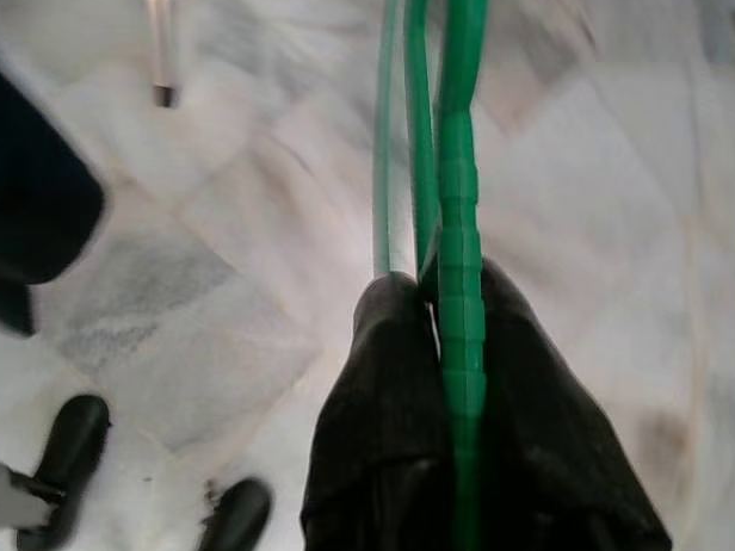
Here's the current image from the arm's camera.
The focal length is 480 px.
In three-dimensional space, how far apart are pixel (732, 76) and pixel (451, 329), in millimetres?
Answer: 1154 millimetres.
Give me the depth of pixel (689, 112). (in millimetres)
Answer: 891 millimetres.
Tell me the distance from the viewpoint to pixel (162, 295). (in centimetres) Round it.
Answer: 68 centimetres.
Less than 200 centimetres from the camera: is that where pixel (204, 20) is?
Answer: Yes.
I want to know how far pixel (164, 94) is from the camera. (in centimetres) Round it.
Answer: 74 centimetres.
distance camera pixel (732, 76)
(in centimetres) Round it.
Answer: 91 centimetres.
